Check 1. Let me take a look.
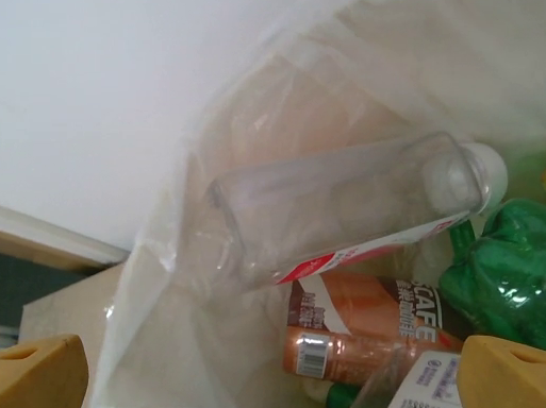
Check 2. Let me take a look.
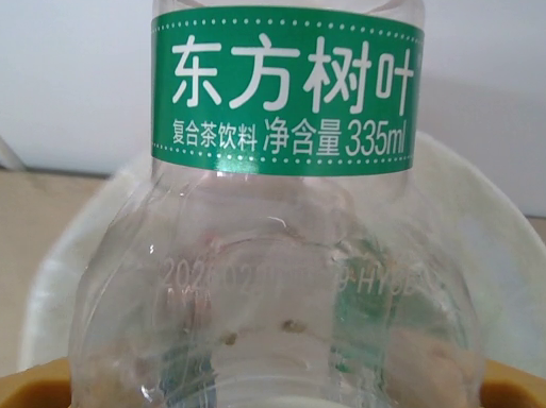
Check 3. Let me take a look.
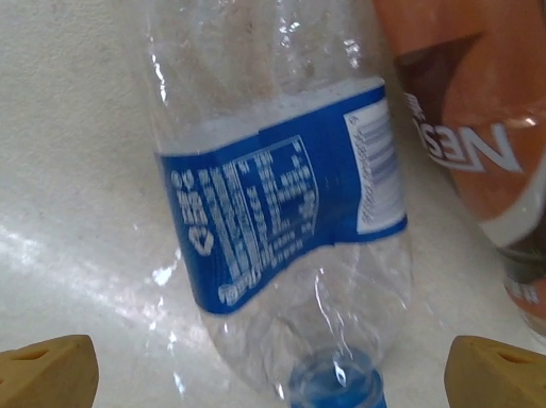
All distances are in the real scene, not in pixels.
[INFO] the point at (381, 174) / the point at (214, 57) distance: 0.06 meters
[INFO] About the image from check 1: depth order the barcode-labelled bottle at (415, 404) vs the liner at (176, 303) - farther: the liner
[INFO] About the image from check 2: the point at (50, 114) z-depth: 0.57 meters
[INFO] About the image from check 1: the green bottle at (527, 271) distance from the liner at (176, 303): 0.15 meters
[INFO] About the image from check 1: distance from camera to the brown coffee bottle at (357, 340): 0.20 meters
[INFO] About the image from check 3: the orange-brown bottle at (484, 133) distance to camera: 0.09 meters
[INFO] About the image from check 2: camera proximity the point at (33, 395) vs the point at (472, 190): the point at (33, 395)
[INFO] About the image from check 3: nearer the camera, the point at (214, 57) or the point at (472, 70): the point at (472, 70)
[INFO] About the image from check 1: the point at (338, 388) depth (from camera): 0.21 meters
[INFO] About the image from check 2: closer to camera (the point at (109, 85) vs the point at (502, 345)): the point at (502, 345)
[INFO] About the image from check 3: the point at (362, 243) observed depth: 0.11 meters
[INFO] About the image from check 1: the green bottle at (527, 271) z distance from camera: 0.17 meters
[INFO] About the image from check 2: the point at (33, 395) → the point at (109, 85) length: 0.49 meters
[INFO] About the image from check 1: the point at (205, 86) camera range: 0.39 meters
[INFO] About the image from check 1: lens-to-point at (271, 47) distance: 0.17 meters
